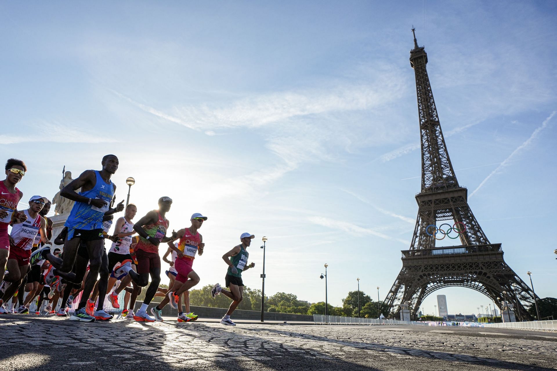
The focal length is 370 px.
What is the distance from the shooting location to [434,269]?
166 ft

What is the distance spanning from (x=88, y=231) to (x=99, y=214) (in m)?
0.28

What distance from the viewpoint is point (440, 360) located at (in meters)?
3.57

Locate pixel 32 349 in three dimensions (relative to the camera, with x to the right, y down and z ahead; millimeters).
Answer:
(-1764, 1179, 2670)

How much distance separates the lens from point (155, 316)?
773 centimetres

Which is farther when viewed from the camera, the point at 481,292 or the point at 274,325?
the point at 481,292

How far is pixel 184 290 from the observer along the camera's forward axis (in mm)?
8219

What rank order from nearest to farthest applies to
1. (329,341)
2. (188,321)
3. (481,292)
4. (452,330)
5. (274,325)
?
(329,341), (188,321), (452,330), (274,325), (481,292)

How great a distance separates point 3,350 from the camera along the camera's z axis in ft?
8.27

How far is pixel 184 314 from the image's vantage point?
866cm

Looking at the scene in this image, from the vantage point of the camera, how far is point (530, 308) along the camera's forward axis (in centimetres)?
4509

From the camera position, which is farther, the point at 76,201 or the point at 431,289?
the point at 431,289

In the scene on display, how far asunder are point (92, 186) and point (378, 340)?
5.07 meters

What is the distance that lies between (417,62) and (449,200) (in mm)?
29417

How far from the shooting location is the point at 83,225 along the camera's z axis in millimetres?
5309

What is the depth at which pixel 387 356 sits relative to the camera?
145 inches

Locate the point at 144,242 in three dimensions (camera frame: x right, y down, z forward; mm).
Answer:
(-2392, 1011, 6633)

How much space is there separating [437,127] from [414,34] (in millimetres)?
29244

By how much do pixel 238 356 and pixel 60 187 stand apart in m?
22.0

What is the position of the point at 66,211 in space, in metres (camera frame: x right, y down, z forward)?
(-11.67, 1.43, 20.52)

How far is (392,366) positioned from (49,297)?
1204 cm

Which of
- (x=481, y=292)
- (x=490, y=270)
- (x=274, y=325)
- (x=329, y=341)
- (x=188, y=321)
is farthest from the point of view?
(x=481, y=292)

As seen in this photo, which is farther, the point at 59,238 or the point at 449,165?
the point at 449,165
